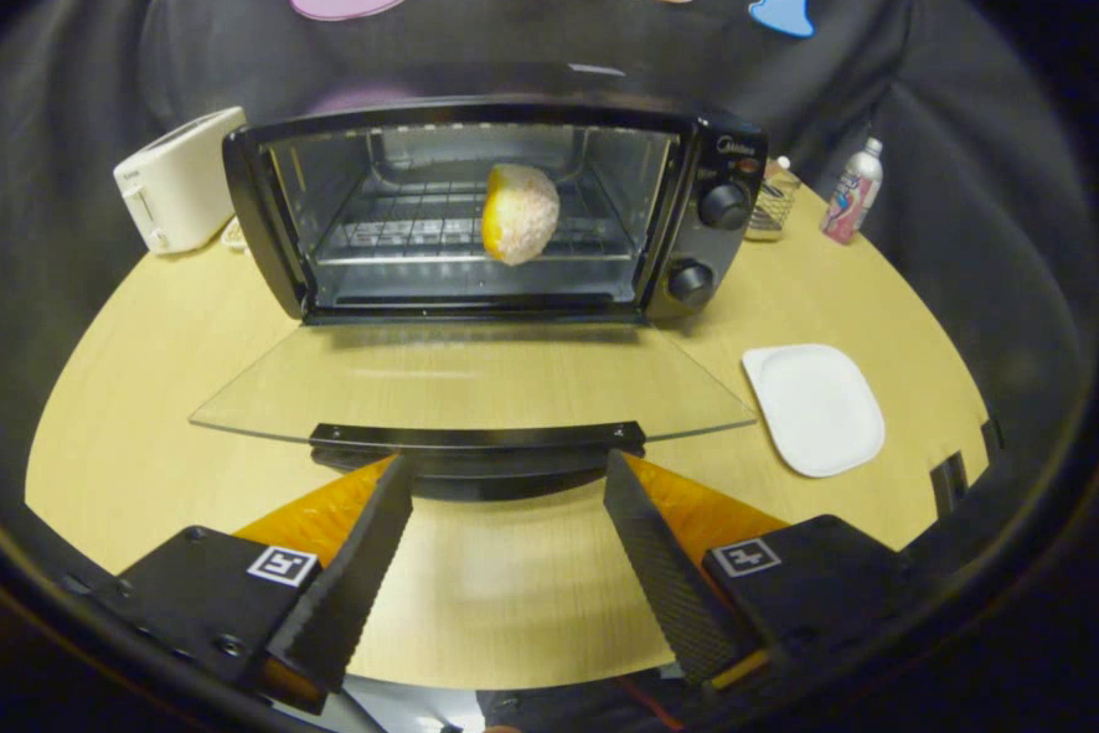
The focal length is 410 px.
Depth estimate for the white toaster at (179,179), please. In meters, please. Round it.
0.34 m.

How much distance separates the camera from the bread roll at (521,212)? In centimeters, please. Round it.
24 cm.

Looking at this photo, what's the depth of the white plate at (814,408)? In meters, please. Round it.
0.26 m.

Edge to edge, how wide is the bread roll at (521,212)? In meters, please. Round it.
0.05 m.

